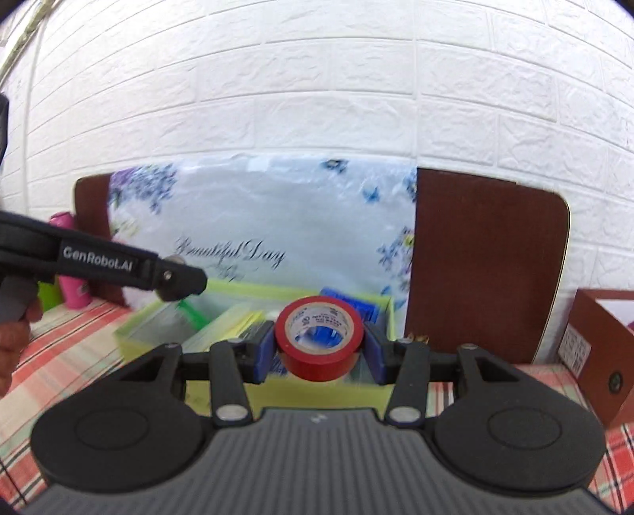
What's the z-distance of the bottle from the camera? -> 44.7 centimetres
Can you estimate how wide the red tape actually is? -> 3.5 centimetres
